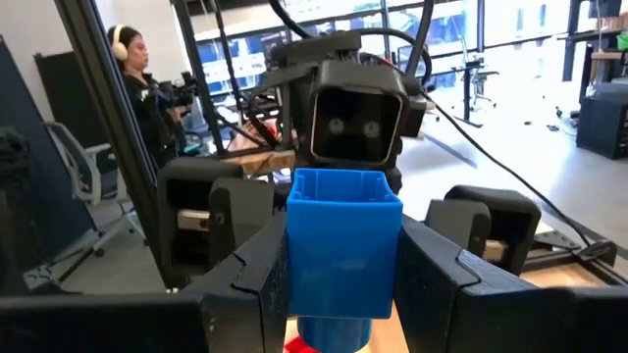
the blue block at pixel <345, 207> length estimate - 47 millimeters
width across the blue block at pixel <345, 207> - 29 millimeters
